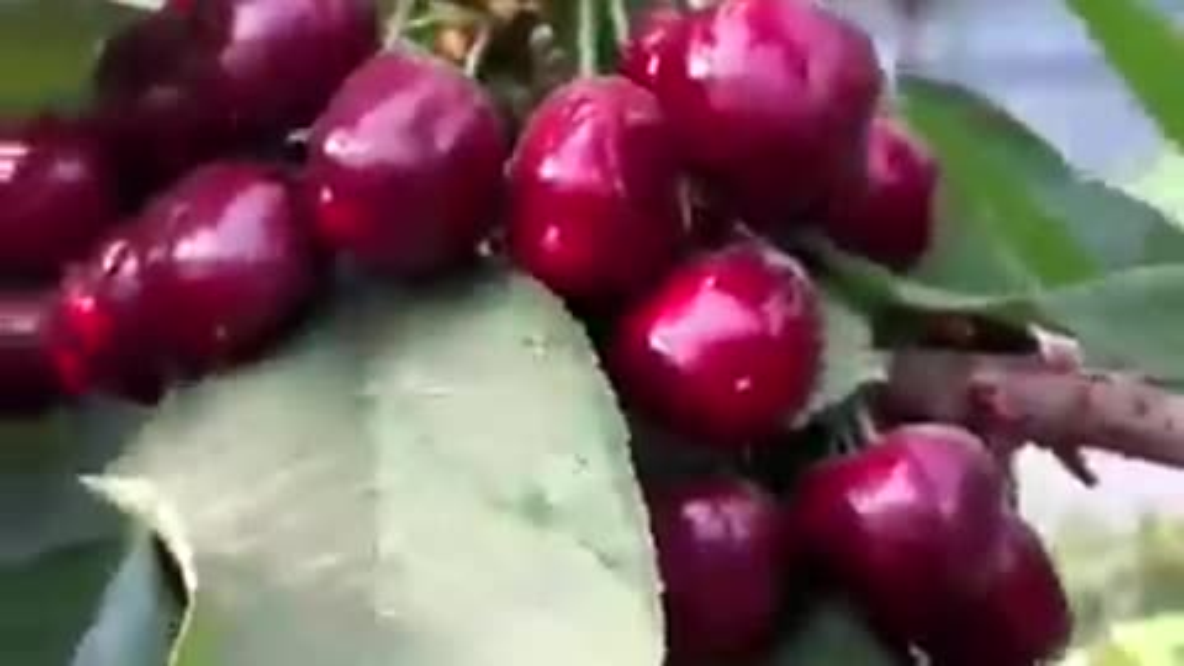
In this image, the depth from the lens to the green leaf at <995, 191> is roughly 62 centimeters.
